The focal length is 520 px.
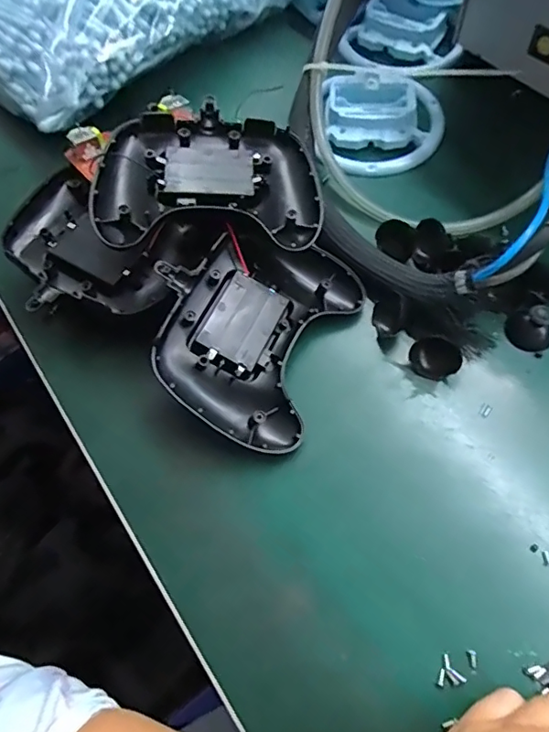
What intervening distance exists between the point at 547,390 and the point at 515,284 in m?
0.06

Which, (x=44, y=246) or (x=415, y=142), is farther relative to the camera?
(x=415, y=142)

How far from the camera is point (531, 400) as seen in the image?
28.3 cm

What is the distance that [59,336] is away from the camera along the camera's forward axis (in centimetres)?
30.7

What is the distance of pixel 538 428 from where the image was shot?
0.905ft

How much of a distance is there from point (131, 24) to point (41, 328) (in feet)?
0.75

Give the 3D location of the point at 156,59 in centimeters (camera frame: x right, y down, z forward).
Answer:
(-8.8, -22.9, 38.8)

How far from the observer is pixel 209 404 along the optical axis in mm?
272

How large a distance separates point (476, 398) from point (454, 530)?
0.240ft

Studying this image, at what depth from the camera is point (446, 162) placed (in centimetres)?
36.7

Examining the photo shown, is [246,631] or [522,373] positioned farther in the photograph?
[522,373]

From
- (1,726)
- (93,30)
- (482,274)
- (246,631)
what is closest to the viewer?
(1,726)

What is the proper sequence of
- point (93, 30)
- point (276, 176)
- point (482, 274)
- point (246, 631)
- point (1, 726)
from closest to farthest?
point (1, 726), point (246, 631), point (482, 274), point (276, 176), point (93, 30)

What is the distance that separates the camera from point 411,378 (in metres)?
0.29

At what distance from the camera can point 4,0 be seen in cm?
40.8

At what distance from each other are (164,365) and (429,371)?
0.469 ft

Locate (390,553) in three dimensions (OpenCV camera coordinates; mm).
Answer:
(55, 89, 249)

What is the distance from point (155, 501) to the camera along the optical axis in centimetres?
27.1

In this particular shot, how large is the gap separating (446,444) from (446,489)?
0.078 feet

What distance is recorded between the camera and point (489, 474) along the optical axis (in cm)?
26.3

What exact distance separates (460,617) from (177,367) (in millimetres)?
180

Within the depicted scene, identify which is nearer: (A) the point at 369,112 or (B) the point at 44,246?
(B) the point at 44,246

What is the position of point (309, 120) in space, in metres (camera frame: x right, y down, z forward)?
(0.024, -0.166, 0.352)
